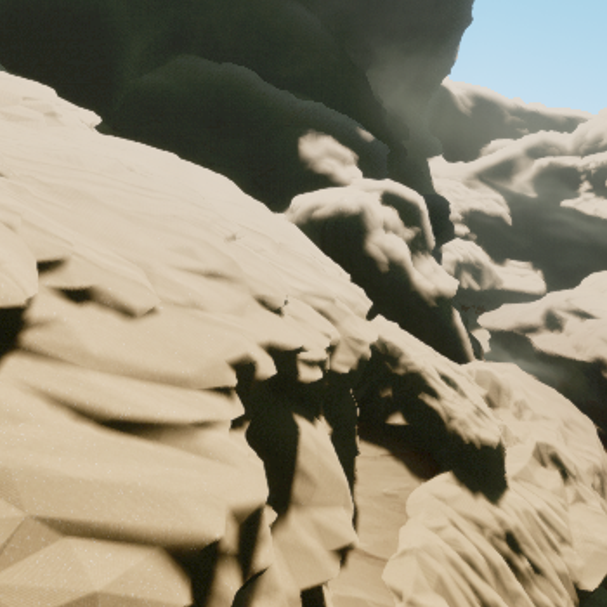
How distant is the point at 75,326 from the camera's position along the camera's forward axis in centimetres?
729

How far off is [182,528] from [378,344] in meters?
12.2

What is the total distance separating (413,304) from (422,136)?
2856cm

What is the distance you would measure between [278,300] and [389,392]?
21.8ft

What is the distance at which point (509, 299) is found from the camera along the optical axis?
183 ft

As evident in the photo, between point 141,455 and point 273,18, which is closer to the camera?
point 141,455

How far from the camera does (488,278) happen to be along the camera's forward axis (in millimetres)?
54370

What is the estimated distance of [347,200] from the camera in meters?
22.6

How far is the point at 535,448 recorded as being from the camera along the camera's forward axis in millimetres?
17939

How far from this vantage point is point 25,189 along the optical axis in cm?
933

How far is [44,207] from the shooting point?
30.2 feet

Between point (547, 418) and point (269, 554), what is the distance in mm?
16561

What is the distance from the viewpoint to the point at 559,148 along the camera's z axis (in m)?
71.0

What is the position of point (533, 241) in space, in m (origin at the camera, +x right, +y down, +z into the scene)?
(27.84, -7.32, 65.46)

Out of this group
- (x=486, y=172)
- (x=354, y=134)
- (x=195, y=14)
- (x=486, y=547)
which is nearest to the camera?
(x=486, y=547)

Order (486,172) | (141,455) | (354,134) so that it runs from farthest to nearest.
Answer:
(486,172)
(354,134)
(141,455)

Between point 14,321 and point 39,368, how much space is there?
2.20 feet

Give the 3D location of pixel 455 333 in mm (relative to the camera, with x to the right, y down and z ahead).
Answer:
(7243, 1479, 25792)

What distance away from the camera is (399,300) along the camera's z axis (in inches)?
969

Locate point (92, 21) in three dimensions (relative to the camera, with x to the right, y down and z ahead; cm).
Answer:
(-1095, -1474, 3061)

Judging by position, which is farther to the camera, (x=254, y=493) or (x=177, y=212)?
(x=177, y=212)

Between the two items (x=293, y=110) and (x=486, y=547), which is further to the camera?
(x=293, y=110)

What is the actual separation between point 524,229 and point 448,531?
59.8 metres
